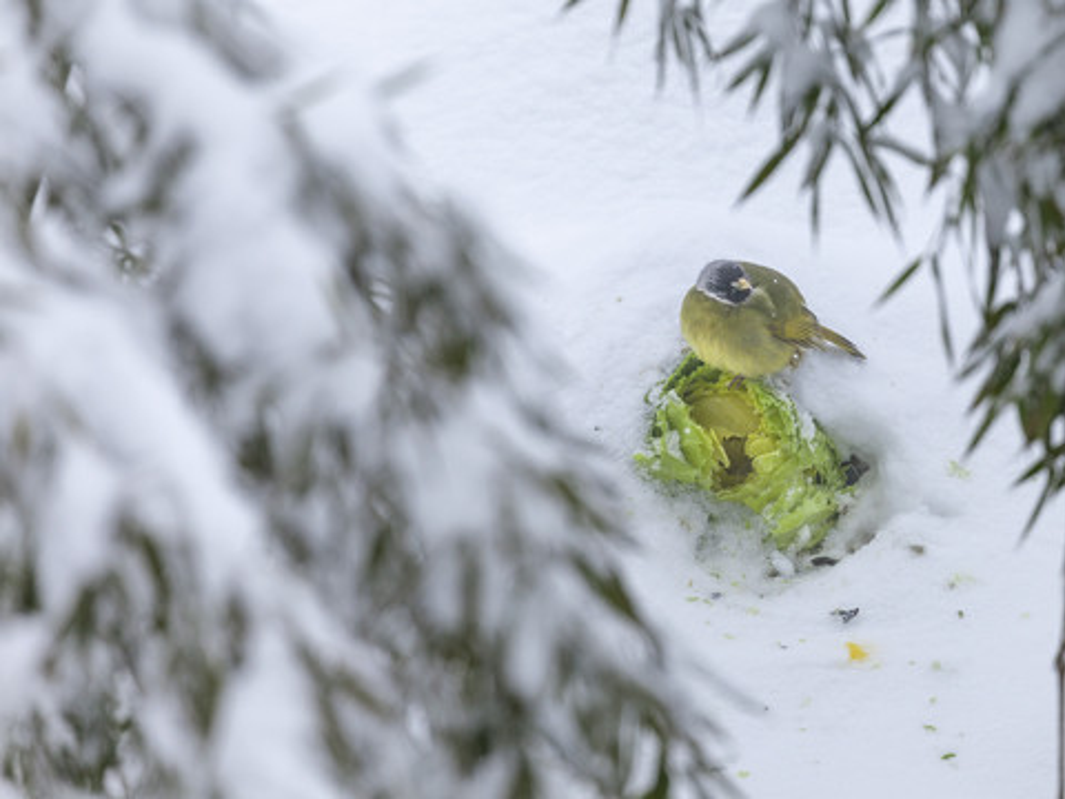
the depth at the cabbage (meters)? 1.46 metres.
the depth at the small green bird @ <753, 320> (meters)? 1.41 metres.
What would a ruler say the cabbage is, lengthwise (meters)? 0.18 metres.
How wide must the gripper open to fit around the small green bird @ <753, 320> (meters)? 0.08 metres.
